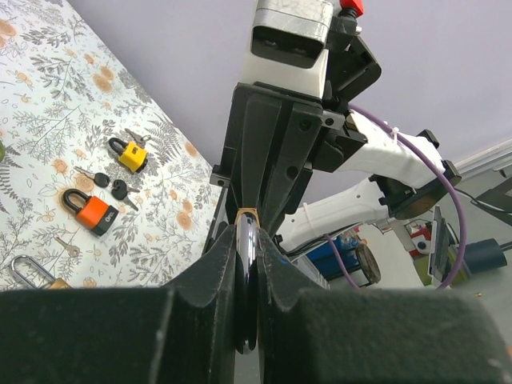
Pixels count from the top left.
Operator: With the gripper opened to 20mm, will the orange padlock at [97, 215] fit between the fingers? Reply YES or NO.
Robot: NO
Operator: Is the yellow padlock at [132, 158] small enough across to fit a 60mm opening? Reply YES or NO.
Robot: YES
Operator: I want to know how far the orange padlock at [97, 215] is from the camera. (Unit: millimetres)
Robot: about 424mm
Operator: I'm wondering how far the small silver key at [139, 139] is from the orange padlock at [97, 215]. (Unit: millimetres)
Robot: about 229mm
